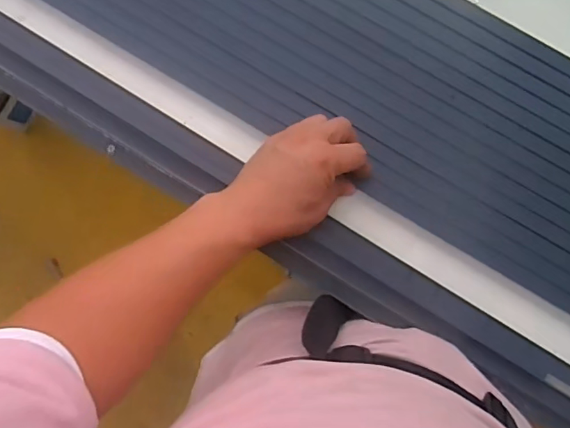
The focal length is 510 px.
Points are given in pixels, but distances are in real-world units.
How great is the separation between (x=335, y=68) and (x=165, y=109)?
0.18m

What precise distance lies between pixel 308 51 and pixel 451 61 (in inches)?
5.87

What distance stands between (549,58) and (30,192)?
1384mm

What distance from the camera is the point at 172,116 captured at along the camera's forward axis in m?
0.53

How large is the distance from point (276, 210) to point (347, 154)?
8.0cm

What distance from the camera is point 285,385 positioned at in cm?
35.7

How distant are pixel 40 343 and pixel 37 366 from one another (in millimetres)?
16

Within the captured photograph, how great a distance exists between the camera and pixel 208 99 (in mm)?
556

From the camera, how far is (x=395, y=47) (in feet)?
1.67

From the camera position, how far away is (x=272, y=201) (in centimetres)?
41.9

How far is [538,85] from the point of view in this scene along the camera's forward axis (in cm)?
50.8

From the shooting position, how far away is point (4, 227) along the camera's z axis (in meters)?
1.51

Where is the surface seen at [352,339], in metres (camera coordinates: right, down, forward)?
(0.056, 0.098, 0.415)

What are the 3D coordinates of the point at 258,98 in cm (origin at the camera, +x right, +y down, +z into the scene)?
(-2.6, -12.6, 54.9)

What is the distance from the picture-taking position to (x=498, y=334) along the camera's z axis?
0.48 metres

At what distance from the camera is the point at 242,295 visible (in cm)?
144.9

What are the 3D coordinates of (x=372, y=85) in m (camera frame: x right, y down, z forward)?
(0.094, -0.137, 0.524)
